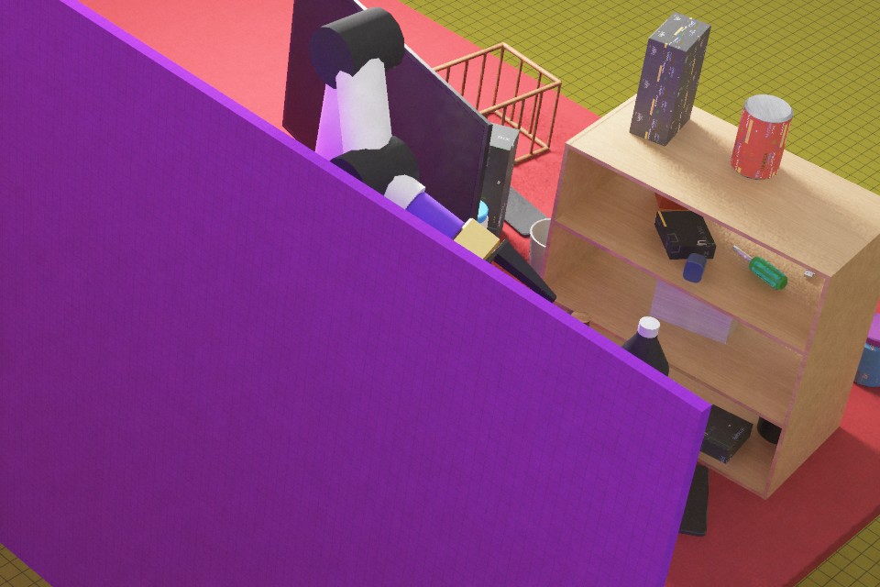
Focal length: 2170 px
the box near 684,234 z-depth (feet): 11.0
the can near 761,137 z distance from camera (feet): 10.6
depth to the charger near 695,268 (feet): 10.7
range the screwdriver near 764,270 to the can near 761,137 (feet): 0.7
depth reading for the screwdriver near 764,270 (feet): 10.8
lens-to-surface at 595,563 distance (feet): 9.3
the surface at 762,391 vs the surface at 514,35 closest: surface at 762,391
